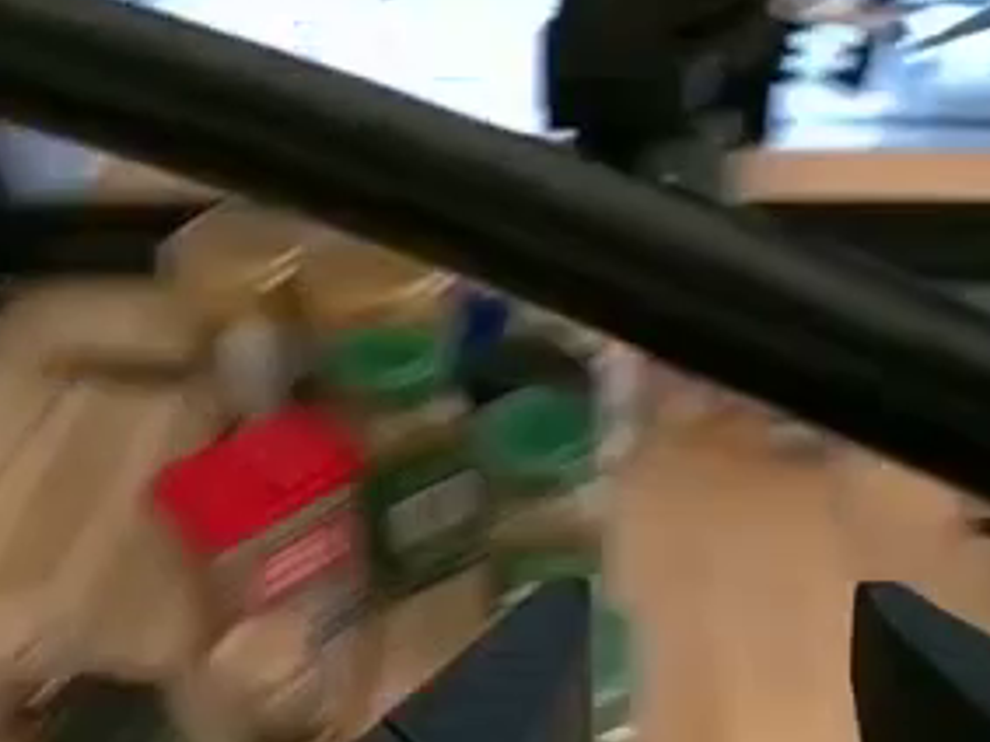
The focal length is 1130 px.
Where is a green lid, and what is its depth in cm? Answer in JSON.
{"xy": [536, 425], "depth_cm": 38.4}
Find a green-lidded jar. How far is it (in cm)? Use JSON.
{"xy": [386, 372], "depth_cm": 40.7}
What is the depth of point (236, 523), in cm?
38.5
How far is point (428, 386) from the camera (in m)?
0.414
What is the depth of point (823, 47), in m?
0.436
